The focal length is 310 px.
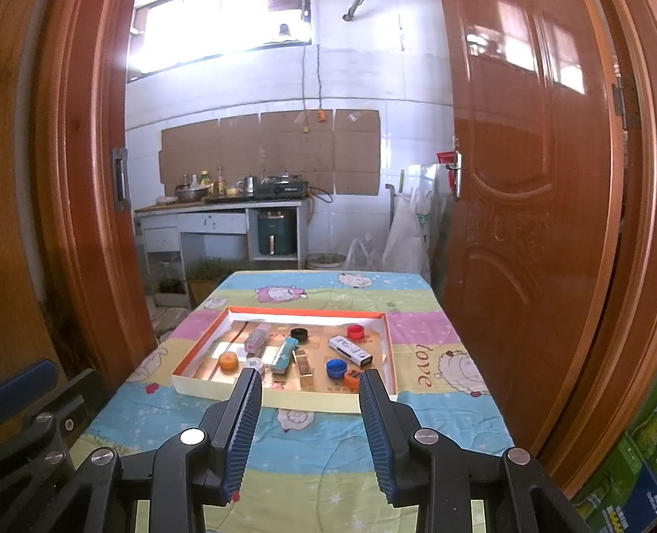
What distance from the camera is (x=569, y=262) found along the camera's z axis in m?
0.502

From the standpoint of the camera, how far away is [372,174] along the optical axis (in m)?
2.269

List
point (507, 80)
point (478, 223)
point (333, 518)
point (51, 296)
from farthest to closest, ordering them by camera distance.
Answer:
point (478, 223) → point (507, 80) → point (51, 296) → point (333, 518)

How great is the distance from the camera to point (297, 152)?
2255 millimetres

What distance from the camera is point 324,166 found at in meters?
2.272

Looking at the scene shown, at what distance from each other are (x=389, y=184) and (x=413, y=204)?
30.16 inches

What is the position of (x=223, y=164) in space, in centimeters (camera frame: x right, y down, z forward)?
(-82.1, -82.6, 230.4)

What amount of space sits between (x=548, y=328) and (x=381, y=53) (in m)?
2.276

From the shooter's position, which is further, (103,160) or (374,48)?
(374,48)

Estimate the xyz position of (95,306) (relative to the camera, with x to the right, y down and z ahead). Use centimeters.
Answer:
(-33.1, 4.9, 35.5)

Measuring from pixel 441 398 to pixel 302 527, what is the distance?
25.1 centimetres

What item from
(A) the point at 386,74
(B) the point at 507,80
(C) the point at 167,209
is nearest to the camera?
(B) the point at 507,80

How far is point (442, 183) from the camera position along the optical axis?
7.124ft

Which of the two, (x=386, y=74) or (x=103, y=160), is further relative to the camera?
(x=386, y=74)

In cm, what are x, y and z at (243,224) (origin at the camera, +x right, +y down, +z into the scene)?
(-53.3, -27.2, 191.3)

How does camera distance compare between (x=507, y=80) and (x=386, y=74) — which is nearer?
(x=507, y=80)

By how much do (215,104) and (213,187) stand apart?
70.5 centimetres

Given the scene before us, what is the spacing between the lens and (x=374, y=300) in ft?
2.265

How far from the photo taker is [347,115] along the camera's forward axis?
2153 mm

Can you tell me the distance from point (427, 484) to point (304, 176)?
93.15 inches

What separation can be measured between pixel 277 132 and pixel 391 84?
3.107 ft

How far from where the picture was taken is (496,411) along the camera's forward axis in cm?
34.1

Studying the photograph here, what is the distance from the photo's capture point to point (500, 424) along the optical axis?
1.044 ft
